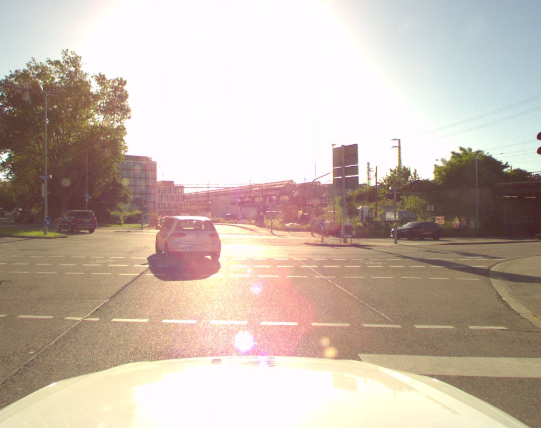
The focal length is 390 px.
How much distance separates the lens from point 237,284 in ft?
27.4

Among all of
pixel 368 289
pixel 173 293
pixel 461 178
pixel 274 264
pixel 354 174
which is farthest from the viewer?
pixel 461 178

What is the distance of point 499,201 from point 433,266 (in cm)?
3796

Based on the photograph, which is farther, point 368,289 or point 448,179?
point 448,179

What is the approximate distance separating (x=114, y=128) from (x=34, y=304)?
45447 mm

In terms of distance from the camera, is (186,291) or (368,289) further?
(368,289)

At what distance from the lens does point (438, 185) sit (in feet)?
164

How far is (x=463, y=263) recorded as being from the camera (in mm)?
13450

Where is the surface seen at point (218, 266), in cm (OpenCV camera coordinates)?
(-155, 148, 1117)

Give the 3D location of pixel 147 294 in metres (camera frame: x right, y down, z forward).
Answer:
(-2.31, 1.47, 7.12)

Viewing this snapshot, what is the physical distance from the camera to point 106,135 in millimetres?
53144

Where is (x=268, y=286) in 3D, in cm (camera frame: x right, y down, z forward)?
(-8, 147, 819)

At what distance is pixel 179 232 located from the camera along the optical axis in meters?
11.6

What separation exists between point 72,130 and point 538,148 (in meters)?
49.8

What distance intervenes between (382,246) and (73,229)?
22858 millimetres

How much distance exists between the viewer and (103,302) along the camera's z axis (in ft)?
21.2

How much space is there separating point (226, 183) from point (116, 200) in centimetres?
1494

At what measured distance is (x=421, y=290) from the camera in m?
8.08

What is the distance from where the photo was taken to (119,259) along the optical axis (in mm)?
12254

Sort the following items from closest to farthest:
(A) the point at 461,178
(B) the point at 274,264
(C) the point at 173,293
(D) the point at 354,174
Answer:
(C) the point at 173,293 < (B) the point at 274,264 < (D) the point at 354,174 < (A) the point at 461,178

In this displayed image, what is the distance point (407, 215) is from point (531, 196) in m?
16.8

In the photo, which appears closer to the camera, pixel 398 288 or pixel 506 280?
pixel 398 288

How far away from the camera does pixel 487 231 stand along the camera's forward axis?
139 ft
